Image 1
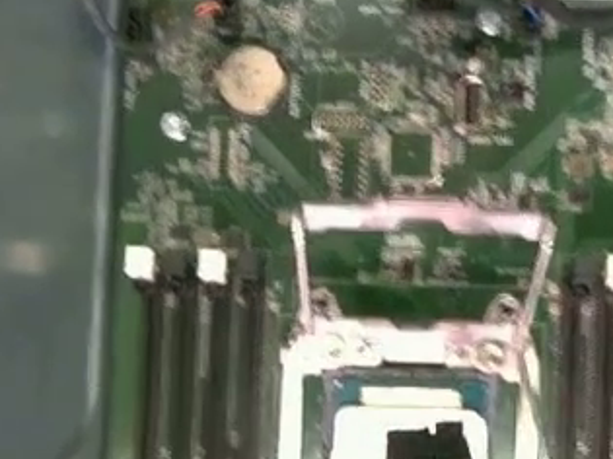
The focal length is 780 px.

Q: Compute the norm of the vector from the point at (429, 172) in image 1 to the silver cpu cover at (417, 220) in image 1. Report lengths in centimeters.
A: 1.5 cm
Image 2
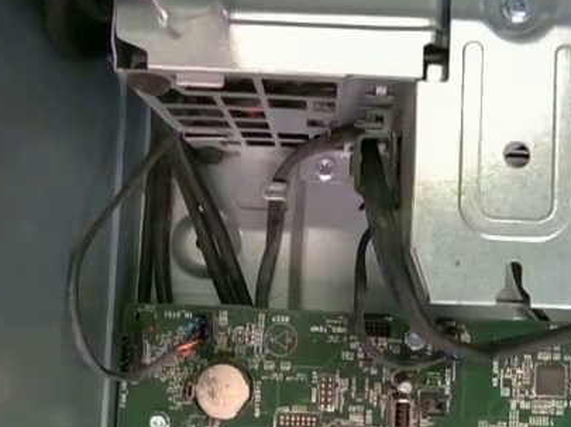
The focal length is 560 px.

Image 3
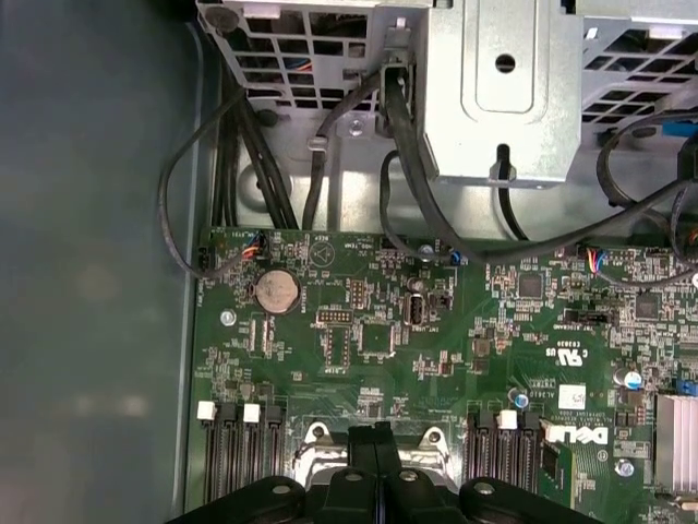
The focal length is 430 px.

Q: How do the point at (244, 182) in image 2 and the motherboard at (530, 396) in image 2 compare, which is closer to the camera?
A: The motherboard at (530, 396) in image 2
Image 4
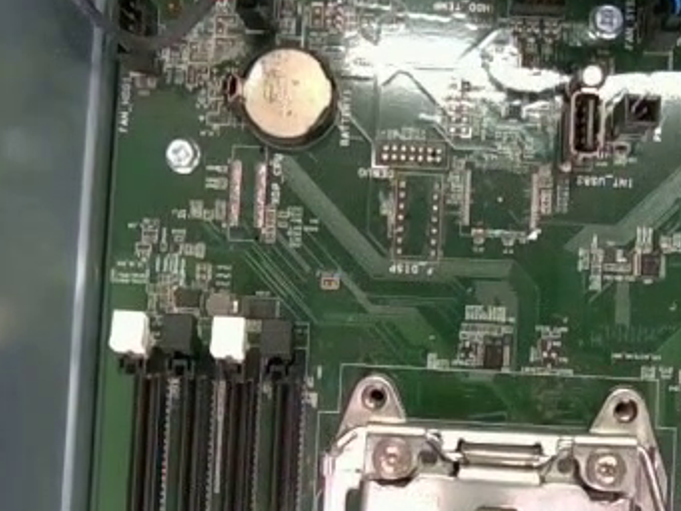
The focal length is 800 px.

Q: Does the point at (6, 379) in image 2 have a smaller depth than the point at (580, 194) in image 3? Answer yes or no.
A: Yes
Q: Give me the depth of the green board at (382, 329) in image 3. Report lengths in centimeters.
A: 21.0 cm
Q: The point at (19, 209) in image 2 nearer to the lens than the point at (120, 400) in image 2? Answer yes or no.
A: Yes
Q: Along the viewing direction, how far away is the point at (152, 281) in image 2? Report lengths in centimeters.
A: 22.8 cm
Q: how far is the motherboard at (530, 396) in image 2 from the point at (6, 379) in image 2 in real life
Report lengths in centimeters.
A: 17.5 cm
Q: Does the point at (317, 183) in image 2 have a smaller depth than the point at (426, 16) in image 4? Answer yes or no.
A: No
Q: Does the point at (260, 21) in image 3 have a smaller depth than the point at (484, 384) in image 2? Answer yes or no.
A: Yes
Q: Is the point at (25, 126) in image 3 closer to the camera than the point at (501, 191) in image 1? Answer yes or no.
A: Yes
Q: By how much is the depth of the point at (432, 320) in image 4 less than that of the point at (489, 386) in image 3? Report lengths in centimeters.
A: 3.2 cm
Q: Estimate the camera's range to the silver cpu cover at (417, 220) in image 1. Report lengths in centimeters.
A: 23.2 cm
